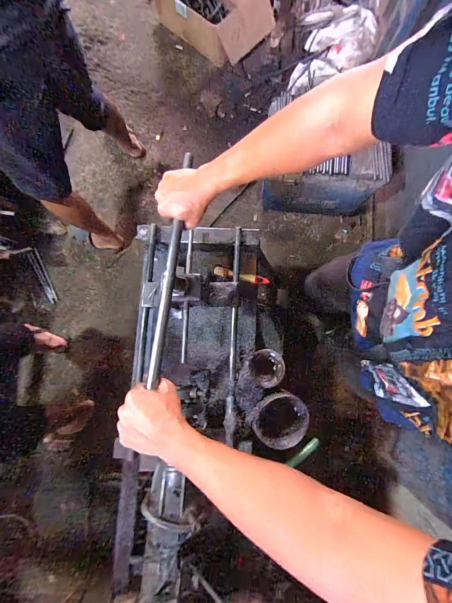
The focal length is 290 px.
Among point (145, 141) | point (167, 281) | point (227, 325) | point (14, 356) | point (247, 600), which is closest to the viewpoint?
point (167, 281)

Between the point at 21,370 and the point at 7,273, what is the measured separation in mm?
418

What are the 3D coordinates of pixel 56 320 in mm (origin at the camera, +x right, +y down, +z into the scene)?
(-761, 77, 1391)

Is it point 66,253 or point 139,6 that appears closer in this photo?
point 66,253

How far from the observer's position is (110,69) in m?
1.598

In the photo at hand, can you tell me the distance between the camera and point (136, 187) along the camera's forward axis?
147.0 cm

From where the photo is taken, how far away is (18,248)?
1320mm

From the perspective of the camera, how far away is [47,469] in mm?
1274

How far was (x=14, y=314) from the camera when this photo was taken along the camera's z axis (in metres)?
1.332

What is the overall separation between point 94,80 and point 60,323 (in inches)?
51.76

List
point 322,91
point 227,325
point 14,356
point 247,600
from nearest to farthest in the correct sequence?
point 322,91 < point 247,600 < point 227,325 < point 14,356

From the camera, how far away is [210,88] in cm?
149.2

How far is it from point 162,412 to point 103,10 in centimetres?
245.6

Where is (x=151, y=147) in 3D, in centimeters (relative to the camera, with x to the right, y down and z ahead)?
(-38.6, -82.1, 150.5)

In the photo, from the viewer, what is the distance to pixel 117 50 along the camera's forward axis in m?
1.620

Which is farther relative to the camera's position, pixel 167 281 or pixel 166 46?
pixel 166 46

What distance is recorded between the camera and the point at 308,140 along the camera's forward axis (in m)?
0.313

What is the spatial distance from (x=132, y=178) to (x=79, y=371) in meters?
0.959

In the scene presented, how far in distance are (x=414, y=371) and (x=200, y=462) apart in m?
0.278

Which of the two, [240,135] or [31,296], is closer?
[31,296]

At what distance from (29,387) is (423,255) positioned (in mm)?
1505

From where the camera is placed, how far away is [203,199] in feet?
1.545

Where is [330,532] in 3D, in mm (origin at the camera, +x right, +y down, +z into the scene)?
(97, 209, 273)
